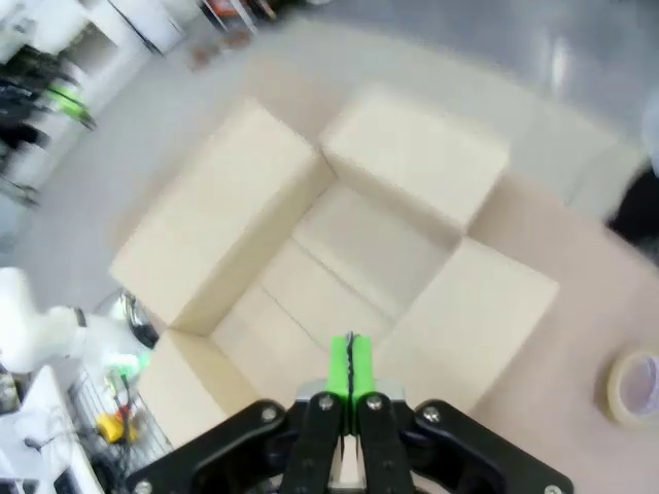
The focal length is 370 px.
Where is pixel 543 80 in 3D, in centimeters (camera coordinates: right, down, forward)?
(108.5, -89.2, 150.7)

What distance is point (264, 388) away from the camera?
52.4cm

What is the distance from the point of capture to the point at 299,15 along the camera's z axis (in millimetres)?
2412

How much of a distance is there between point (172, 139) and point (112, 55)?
74.51 inches

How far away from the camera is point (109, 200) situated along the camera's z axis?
2.321 metres

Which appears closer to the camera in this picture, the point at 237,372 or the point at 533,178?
the point at 237,372

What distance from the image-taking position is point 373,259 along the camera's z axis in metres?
0.538

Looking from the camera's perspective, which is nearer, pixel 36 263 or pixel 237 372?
pixel 237 372

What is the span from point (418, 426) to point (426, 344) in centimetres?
29.7

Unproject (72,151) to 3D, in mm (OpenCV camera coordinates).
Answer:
(-2608, -1050, 2973)

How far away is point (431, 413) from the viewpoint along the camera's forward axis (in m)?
0.093

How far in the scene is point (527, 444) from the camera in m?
0.377

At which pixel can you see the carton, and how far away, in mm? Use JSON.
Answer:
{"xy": [221, 220], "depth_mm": 515}

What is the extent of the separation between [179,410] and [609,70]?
7.543 ft

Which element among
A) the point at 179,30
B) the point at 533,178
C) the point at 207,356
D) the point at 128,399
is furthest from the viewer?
the point at 179,30

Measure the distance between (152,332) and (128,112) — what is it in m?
2.815

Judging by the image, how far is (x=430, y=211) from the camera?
0.424 meters

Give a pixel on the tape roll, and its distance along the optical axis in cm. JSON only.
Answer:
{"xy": [633, 386], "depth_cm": 34.3}

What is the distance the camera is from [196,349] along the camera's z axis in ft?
1.687
